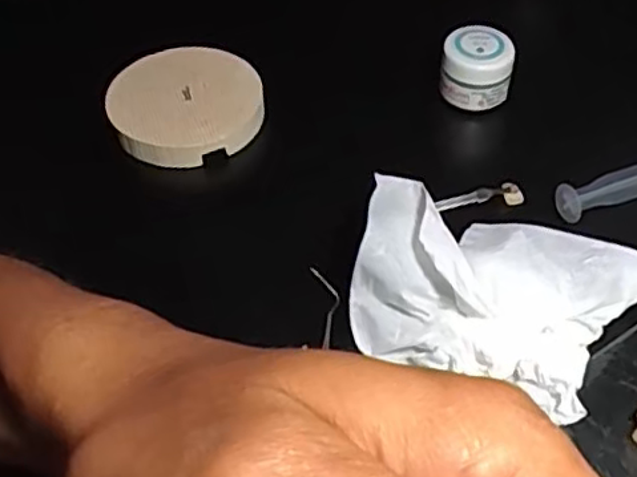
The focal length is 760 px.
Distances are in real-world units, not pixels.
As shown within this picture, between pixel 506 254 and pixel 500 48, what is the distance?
0.390 ft

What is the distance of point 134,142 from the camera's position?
1.112 feet

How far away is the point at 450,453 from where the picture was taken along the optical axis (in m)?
0.124

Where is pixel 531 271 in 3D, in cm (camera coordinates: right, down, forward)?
(7.6, 1.2, 26.5)

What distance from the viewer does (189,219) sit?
367mm

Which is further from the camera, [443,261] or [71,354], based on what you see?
[443,261]

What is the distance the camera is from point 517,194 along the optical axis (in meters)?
0.318

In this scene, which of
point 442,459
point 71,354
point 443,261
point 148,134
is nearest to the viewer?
point 442,459

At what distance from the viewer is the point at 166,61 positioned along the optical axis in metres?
0.368

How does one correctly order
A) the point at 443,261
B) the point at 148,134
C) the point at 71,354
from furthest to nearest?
the point at 148,134
the point at 443,261
the point at 71,354

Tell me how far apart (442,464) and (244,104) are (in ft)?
0.809

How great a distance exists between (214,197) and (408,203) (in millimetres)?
115

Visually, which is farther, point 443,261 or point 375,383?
point 443,261

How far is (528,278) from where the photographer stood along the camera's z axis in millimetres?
264

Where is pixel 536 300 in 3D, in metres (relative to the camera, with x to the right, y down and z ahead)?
(0.076, 0.022, 0.259)

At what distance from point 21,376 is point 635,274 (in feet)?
0.637

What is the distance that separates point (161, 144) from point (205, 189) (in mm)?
30

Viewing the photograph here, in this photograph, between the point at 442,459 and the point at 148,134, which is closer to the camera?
the point at 442,459

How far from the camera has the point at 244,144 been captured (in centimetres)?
34.3

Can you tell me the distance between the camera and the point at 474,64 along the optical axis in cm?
33.8

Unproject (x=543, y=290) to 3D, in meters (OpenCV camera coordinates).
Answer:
(0.079, 0.018, 0.261)

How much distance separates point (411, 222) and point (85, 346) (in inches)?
5.37

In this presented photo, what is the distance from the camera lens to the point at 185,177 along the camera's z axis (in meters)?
0.346
